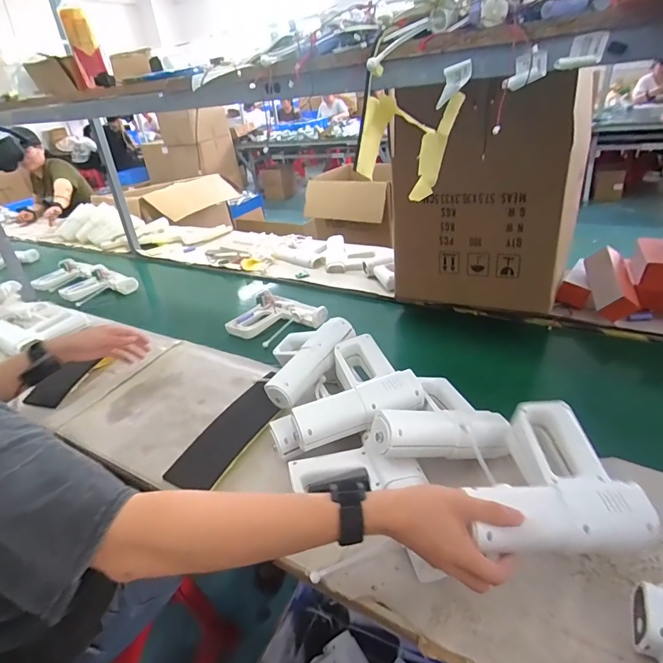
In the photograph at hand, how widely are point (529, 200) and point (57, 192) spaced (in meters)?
2.24

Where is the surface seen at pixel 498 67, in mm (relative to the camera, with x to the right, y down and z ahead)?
(182, -288, 449)

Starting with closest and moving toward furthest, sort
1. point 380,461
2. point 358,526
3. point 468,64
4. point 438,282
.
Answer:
point 358,526 → point 468,64 → point 380,461 → point 438,282

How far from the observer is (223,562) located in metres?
0.38

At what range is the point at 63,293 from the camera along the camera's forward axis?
53.07 inches

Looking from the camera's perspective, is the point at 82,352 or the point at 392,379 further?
the point at 82,352

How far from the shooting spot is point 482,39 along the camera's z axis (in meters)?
0.45

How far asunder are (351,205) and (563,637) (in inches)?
64.99

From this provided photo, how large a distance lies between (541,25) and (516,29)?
0.99 inches

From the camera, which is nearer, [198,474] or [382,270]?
[198,474]

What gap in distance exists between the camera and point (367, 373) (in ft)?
2.44

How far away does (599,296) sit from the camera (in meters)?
0.90

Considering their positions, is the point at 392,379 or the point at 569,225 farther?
the point at 569,225

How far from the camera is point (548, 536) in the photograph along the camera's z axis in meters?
0.42

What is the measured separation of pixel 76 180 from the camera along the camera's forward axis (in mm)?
2221

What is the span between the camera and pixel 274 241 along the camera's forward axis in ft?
4.76

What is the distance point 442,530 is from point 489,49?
50.4cm

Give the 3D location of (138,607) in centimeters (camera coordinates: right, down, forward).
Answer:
(-31.4, 44.9, 67.1)

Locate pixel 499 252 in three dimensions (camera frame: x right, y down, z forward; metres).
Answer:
(0.349, -0.164, 0.856)

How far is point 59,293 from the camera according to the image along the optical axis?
135.5 cm

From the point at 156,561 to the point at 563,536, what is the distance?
0.40 meters

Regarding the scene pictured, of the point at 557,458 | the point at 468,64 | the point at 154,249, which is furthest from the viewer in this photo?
the point at 154,249

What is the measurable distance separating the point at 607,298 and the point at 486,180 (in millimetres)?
380
